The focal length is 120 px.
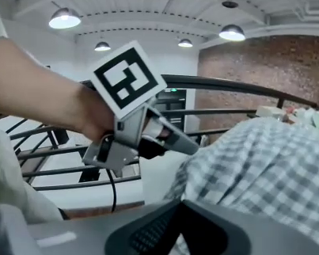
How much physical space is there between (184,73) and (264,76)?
4137mm

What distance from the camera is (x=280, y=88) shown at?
1.89 meters

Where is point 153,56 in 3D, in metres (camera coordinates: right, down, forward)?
(-0.341, -3.317, 5.335)

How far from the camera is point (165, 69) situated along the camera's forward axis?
5695mm

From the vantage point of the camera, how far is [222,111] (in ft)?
2.75

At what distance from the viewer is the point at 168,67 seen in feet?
18.56

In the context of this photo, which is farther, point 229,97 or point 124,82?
point 229,97

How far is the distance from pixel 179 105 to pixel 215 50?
3513mm

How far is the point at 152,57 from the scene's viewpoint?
17.522ft

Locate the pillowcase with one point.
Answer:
(306, 183)

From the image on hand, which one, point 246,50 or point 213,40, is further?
point 213,40

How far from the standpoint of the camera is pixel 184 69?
19.316 ft

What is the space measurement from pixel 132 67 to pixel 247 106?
12.997 feet

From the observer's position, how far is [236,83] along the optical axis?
2.400 ft

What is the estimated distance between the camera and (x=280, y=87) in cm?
188.7

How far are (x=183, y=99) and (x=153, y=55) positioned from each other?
2.82 metres

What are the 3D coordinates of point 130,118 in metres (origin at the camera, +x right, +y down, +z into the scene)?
(-0.031, -0.010, 0.133)

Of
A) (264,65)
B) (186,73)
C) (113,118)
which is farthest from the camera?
(186,73)
